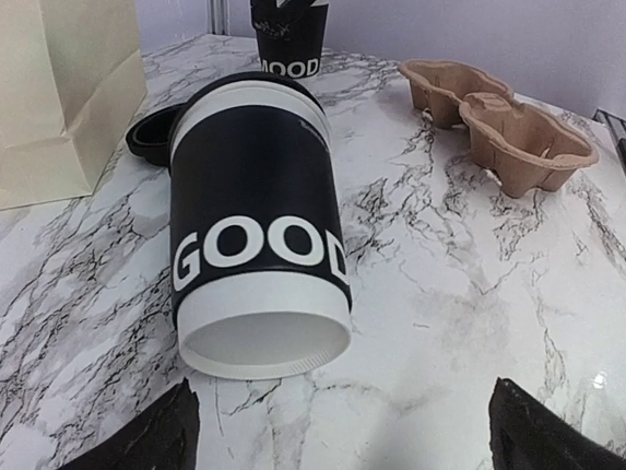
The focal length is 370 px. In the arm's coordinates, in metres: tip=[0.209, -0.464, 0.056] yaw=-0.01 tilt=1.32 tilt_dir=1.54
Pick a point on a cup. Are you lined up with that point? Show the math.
Cup: pixel (263, 303)
Spot straight below the gripper: (334, 447)
Gap right in the image ≈ -0.024 m
Gap up in the image ≈ 0.024 m
Image right, in the arm's axes = (cos(yaw), sin(yaw)) = (cos(-0.01), sin(-0.01)) = (1.000, -0.010)
Image up, in the arm's axes = (-sin(yaw), cos(yaw)) = (0.010, 1.000)
Move = gap right × image right + gap up × image up = -0.024 × (1.000, -0.010) + 0.024 × (0.010, 1.000) = (-0.024, 0.024) m
Target = tip + move = (0.209, -0.464) + (-0.024, 0.024) = (0.185, -0.440) m
Distance to move = √((-0.024)² + 0.024²) = 0.034 m
Lined up (within 0.02 m)? 0.034 ≥ 0.02, so no
